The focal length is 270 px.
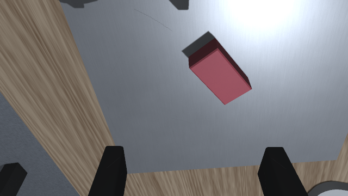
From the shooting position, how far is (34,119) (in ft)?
0.862

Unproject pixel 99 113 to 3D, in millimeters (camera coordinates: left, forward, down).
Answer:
(71, 257, 14)

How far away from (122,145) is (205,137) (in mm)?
88

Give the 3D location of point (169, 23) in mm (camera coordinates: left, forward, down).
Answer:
(3, 198, -55)

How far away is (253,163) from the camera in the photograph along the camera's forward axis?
0.301 m

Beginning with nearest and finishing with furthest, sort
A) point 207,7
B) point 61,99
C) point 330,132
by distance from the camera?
1. point 207,7
2. point 61,99
3. point 330,132

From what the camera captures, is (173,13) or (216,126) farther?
(216,126)

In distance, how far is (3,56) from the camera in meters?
0.218

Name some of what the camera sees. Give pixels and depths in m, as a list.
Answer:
- block [219,72]: 0.203 m

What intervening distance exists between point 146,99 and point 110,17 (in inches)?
3.18

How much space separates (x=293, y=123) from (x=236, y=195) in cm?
13.5

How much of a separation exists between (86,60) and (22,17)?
0.176ft

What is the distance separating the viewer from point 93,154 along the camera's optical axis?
0.969 feet

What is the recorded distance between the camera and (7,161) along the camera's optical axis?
5.421ft

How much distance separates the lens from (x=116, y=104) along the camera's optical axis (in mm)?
248

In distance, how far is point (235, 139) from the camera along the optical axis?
27.7 centimetres

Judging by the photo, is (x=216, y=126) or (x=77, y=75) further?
(x=216, y=126)

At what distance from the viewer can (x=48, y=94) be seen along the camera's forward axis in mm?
243
